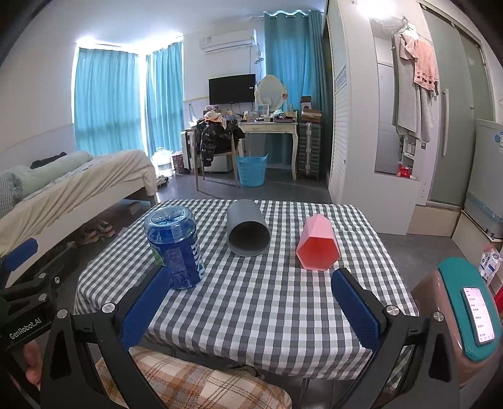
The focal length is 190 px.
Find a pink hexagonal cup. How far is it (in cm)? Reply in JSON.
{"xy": [317, 247], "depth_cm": 27.4}
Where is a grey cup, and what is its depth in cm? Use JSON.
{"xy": [247, 233], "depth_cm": 36.9}
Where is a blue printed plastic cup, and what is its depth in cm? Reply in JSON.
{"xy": [176, 249], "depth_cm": 22.5}
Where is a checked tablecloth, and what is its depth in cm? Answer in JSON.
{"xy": [258, 302], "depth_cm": 24.1}
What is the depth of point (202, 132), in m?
1.699
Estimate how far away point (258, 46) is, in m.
2.073
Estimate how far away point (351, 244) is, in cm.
33.9
